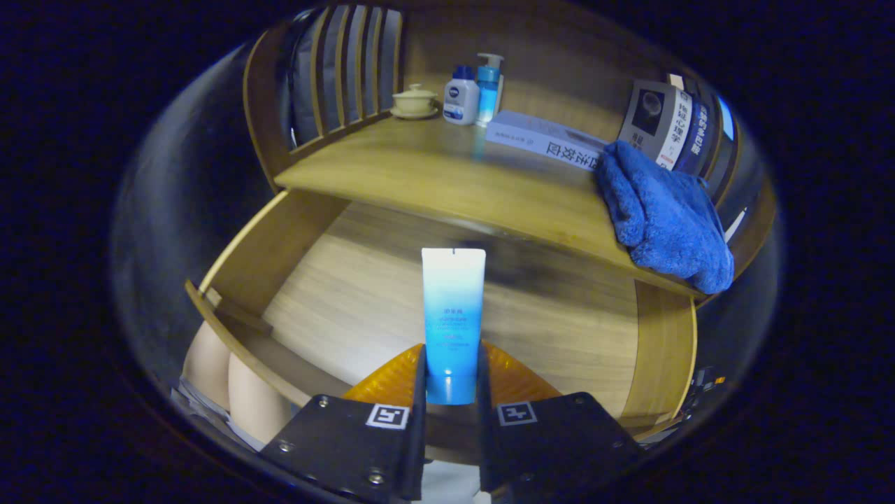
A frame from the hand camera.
Which direction in the image, down or up, should the white-to-blue tube be moved toward the saucer at x=396, y=113?
(A) down
(B) up
B
In terms of width, is the white-to-blue tube smaller than 3 inches?
(A) No
(B) Yes
B
If the robot picked up the saucer at x=396, y=113 and carried it to the white-to-blue tube, would that object end up farther from the camera or closer to it than where it started?
(A) closer
(B) farther
A
